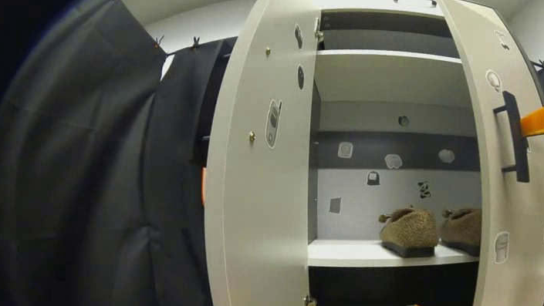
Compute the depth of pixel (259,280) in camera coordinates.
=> 19.2cm
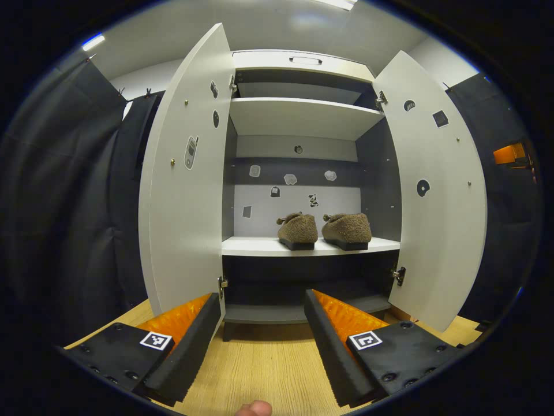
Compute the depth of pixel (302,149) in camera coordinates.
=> 66.9cm
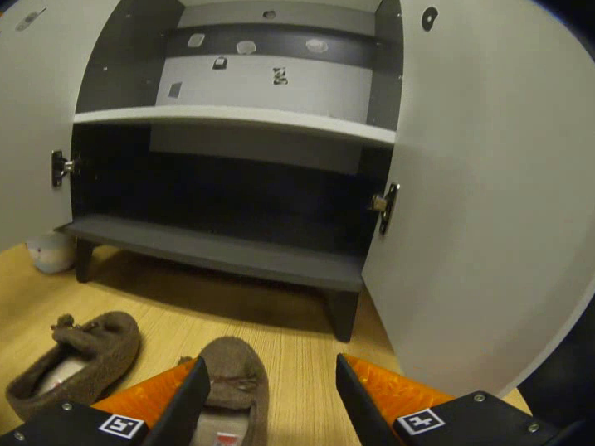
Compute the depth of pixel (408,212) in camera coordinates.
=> 24.2cm
